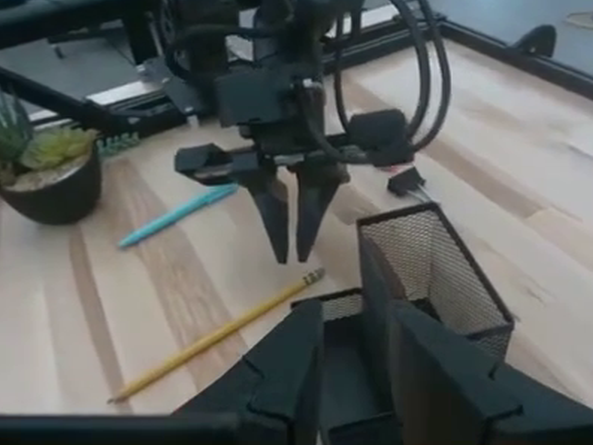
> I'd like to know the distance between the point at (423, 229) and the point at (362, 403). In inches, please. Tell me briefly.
Going straight from the point at (423, 229) to the point at (362, 403) covers 4.8 inches.
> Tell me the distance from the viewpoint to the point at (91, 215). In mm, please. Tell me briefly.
Along the camera's viewing axis, the point at (91, 215) is 511 millimetres out.
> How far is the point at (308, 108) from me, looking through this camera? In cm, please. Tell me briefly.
From where the picture was taken, the point at (308, 108) is about 33.5 centimetres away.
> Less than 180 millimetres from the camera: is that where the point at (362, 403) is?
No
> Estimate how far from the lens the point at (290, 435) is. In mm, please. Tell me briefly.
Relative to the camera, the point at (290, 435) sits at a depth of 58 millimetres.
